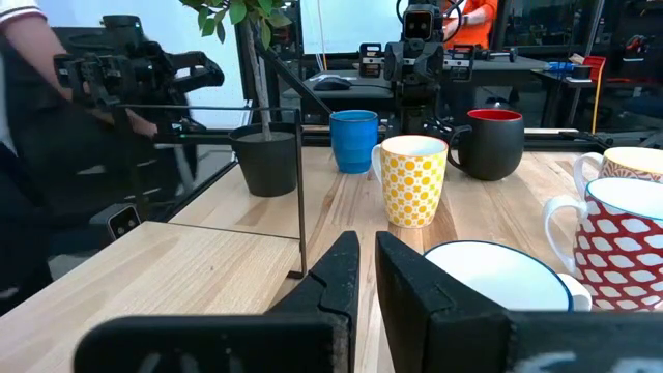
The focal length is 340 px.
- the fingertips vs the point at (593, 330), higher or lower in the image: higher
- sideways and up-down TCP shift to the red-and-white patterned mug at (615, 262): right: 0.224 m, down: 0.104 m
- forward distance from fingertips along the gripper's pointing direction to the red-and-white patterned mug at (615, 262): 0.147 m
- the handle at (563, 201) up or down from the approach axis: down
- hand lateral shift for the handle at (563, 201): right: 0.198 m
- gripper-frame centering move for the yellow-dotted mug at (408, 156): right: 0.071 m, down: 0.050 m
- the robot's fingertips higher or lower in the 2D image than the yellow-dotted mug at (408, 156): lower
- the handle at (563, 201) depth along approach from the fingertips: 0.192 m
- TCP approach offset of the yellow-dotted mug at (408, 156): 0.288 m
